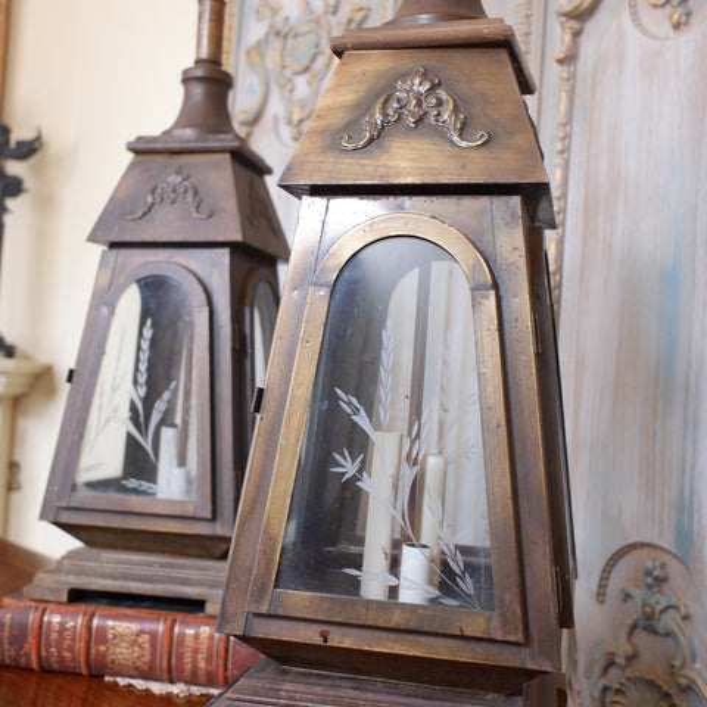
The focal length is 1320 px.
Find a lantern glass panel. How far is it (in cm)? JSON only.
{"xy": [394, 439], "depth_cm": 82.6}
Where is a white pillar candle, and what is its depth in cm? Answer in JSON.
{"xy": [380, 516], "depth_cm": 82.6}
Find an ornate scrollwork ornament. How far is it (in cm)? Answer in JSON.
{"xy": [416, 112], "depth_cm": 83.4}
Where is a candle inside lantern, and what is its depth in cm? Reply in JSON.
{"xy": [432, 504], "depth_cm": 81.7}
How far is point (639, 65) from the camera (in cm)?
115.0
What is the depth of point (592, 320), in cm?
117.6
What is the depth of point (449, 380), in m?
0.822
